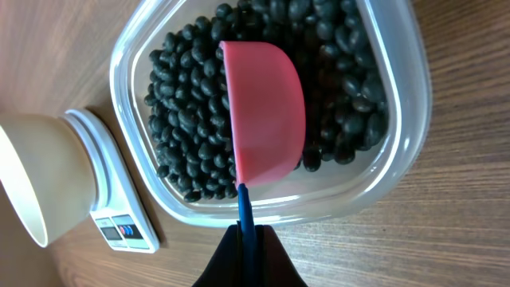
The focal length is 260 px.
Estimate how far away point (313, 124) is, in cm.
12.7
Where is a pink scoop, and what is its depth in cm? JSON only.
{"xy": [266, 100], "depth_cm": 11.2}
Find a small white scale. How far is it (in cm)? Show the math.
Location: (117, 212)
Edges: (72, 109), (135, 251)
Size in pixels = √((135 - 72)² + (251 - 109)²) = 155 px
Actual size ≈ 21.6 cm
Depth = focal length · actual size / size in pixels = 260 · 21.6 / 155 = 36.2 cm
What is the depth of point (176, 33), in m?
0.140
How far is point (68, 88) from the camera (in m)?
0.387
